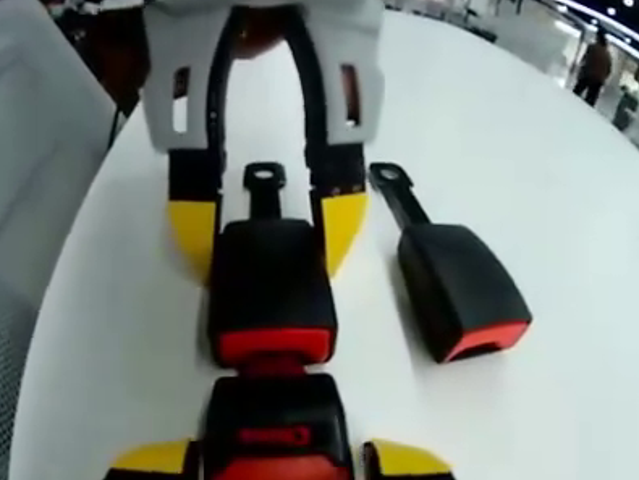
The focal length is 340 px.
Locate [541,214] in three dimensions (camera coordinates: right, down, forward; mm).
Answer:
(194, -30, 254)

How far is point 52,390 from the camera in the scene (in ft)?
0.363

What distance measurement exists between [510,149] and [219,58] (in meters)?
0.331

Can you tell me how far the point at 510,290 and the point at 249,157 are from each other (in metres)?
0.195

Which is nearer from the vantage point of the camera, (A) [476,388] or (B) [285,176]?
(A) [476,388]

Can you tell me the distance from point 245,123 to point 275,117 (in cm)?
3.0

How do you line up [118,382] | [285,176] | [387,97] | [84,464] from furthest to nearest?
[387,97]
[285,176]
[118,382]
[84,464]

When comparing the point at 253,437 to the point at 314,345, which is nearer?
the point at 253,437

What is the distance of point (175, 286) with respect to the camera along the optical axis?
0.529 ft

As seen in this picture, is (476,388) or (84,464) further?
(476,388)

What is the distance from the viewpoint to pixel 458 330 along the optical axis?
131mm

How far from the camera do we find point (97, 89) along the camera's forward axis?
0.897 ft

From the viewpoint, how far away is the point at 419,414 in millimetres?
130

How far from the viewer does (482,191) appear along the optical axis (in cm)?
25.7

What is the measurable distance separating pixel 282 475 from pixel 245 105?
31.7cm

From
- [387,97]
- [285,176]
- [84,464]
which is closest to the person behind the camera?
[84,464]

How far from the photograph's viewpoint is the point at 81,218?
0.190m

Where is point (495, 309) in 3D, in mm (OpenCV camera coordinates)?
(80, 28, 137)

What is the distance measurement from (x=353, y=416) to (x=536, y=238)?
200mm

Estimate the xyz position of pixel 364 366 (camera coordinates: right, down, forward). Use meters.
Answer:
(0.021, 0.055, 0.144)

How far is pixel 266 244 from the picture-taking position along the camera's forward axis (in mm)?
151

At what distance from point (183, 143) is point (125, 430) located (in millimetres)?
121

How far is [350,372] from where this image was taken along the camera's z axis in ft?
0.462
